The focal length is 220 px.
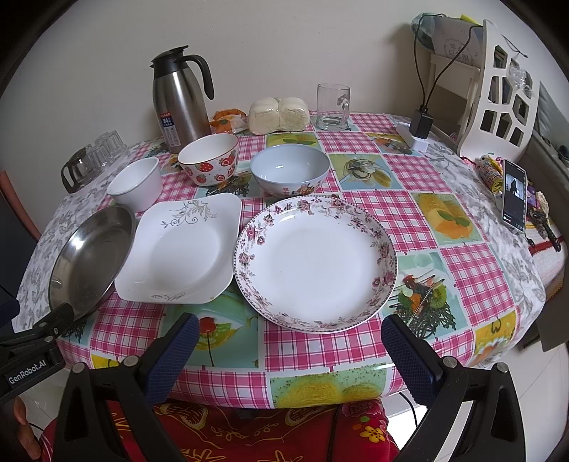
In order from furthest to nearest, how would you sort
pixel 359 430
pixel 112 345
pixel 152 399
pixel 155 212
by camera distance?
pixel 155 212, pixel 112 345, pixel 359 430, pixel 152 399

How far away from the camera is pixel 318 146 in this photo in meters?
0.42

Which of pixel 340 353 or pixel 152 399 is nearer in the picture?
pixel 152 399

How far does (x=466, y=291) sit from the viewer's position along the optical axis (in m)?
0.22

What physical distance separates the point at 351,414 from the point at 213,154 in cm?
47.9

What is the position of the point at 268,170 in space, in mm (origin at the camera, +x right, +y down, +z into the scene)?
(-31, -125, 325)

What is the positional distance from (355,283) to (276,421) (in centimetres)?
20.6

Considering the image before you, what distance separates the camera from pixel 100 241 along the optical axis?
30.3 centimetres

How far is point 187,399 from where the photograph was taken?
0.17 meters

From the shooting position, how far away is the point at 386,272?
0.23 meters

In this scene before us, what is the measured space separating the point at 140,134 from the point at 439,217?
35.44 inches

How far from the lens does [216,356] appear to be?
19.3 cm

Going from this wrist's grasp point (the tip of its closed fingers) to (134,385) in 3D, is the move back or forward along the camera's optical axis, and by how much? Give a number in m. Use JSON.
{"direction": "back", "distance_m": 0.080}

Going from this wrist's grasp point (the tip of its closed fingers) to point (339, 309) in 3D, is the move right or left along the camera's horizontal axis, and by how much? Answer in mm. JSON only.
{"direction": "right", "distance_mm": 52}

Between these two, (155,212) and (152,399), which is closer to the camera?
(152,399)

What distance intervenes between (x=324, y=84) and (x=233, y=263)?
50.5 centimetres

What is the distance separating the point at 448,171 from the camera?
383mm

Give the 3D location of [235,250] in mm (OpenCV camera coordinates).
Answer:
(-58, -1, 237)

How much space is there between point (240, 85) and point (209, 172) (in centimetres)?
41.9

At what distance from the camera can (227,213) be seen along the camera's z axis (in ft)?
0.94

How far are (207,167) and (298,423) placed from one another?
38.6cm

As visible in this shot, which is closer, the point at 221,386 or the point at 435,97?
the point at 221,386

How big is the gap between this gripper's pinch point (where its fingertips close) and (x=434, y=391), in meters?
0.09

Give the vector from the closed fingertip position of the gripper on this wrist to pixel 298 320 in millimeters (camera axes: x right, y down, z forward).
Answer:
(9, 32, 78)

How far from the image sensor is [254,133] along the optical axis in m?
0.47

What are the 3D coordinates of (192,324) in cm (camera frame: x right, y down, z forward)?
(-4.6, 3.6, 9.4)

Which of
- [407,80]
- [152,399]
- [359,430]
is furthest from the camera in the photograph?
[407,80]
